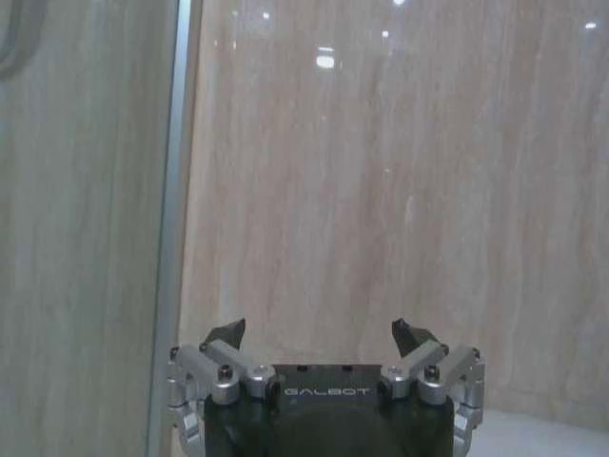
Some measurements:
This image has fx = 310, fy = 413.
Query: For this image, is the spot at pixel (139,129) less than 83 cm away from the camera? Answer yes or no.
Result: Yes.
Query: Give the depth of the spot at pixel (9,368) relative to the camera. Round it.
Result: Around 59 cm.
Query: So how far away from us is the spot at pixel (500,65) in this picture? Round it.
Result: Around 55 cm.
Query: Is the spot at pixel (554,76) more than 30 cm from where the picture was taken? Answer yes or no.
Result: Yes.
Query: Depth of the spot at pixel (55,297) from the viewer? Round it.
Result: Around 59 cm.
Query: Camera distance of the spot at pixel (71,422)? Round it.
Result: Around 56 cm.
